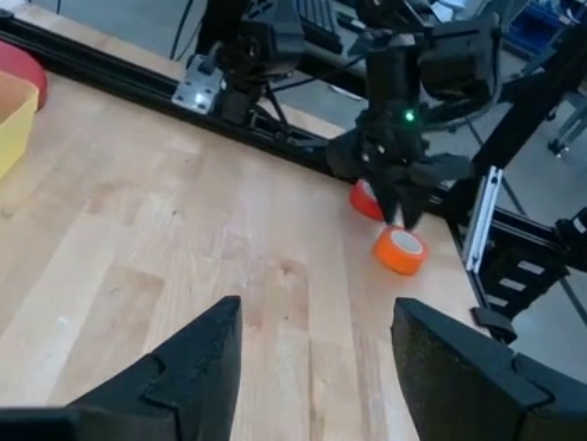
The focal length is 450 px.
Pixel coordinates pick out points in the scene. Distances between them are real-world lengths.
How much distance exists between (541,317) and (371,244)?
207.0 cm

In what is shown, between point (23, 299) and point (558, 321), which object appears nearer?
point (23, 299)

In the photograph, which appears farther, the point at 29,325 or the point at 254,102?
the point at 254,102

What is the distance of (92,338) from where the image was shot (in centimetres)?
32.8

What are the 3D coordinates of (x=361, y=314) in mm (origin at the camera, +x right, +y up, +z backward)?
(70, -98, -469)

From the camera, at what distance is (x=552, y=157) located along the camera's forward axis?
4.08m

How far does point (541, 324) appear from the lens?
2200 millimetres

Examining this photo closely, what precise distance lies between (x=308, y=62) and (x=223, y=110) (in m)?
0.33

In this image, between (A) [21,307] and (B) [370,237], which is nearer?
(A) [21,307]

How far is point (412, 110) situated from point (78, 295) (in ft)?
1.20

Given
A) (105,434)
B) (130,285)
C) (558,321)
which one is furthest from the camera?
(558,321)

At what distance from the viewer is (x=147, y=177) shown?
1.615 ft

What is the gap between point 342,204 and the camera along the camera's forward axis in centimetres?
61.7

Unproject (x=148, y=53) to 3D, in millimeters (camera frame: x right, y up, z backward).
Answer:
(-233, 267, -719)

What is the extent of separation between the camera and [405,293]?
52.7cm

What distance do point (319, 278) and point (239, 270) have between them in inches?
3.64

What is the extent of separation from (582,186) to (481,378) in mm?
4387

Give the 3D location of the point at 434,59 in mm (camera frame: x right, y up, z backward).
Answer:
(135, 155, -444)

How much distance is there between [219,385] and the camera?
79 mm

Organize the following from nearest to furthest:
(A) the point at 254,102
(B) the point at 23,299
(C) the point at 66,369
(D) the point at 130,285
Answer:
(C) the point at 66,369
(B) the point at 23,299
(D) the point at 130,285
(A) the point at 254,102

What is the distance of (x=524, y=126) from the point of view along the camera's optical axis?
0.61 m

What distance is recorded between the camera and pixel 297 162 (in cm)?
64.8

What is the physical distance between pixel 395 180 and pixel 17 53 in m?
0.46
